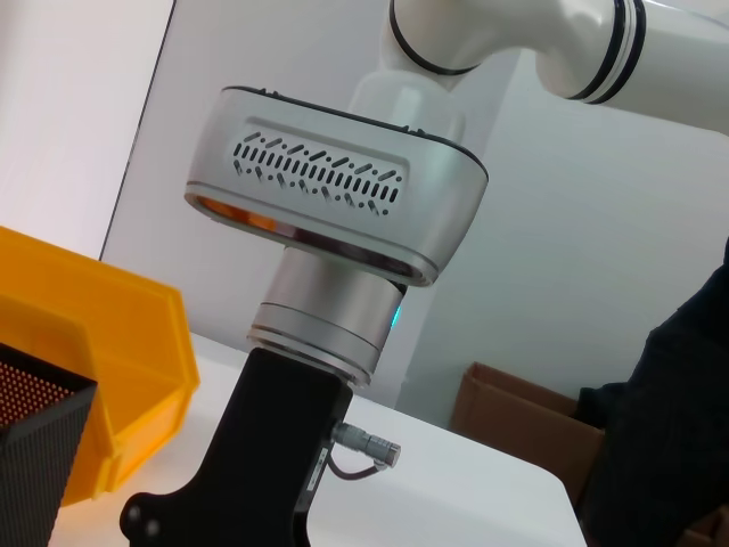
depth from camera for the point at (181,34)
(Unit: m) 0.808 m
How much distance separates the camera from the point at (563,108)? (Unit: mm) 2408 mm
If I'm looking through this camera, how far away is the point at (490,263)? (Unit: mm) 2513 mm
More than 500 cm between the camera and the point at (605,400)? No
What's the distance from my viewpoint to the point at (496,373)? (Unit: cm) 253.8 cm
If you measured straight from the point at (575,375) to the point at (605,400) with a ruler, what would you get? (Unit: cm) 14.0 cm
